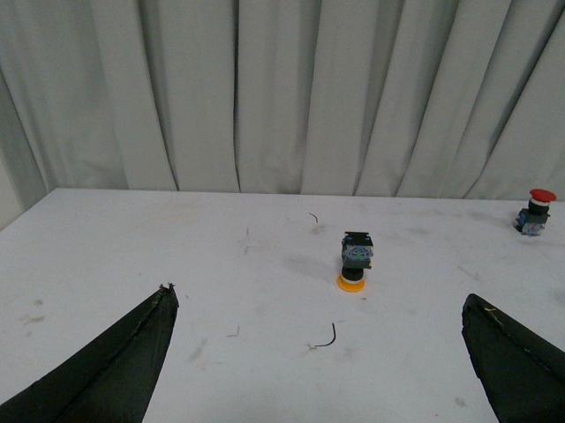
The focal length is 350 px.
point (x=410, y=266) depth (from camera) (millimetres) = 526
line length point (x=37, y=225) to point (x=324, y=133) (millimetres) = 513
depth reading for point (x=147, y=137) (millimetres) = 615
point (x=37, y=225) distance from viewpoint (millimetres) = 588
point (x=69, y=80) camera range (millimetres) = 568
